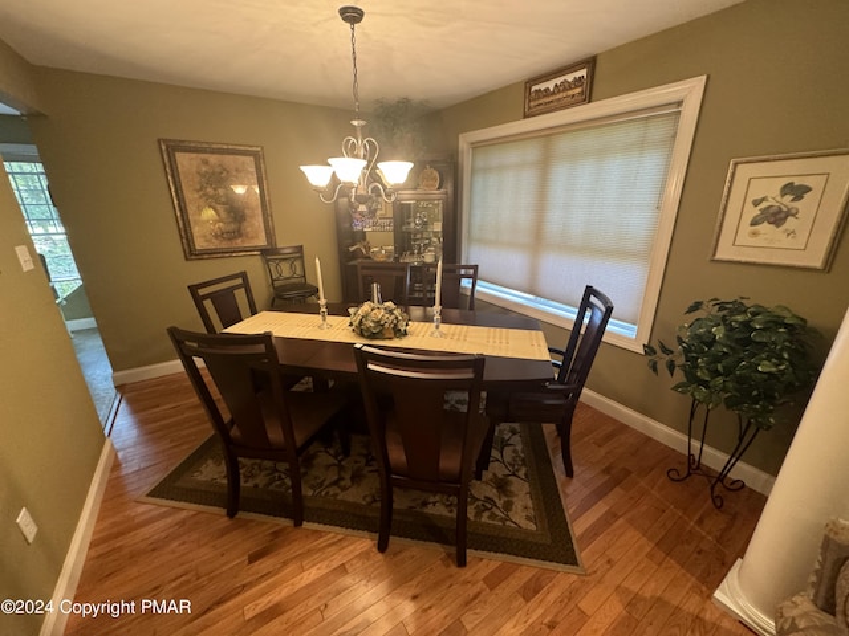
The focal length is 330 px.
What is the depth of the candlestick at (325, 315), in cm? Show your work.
Edge pixels: (323, 298), (325, 328)
Physical size ≈ 19.7 cm
Size in the image = √((325 - 323)² + (328 - 298)²) = 30 px
Depth = focal length × physical size / size in the image = 330 × 19.7 / 30 = 216.7 cm
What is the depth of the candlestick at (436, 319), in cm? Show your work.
Edge pixels: (437, 305), (437, 337)
Physical size ≈ 18.9 cm
Size in the image = 337 - 305 = 32 px
Depth = focal length × physical size / size in the image = 330 × 18.9 / 32 = 194.9 cm
